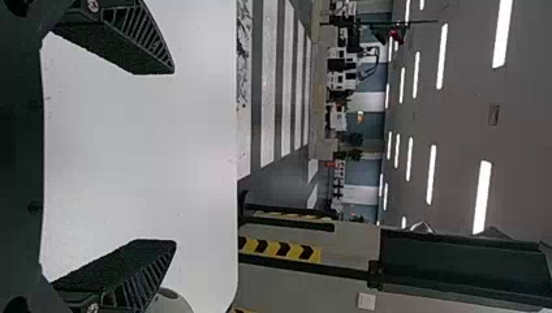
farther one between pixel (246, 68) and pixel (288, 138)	pixel (288, 138)
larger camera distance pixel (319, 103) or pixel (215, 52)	pixel (319, 103)
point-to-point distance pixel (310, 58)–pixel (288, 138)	8 feet
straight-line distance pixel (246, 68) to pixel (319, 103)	16 feet
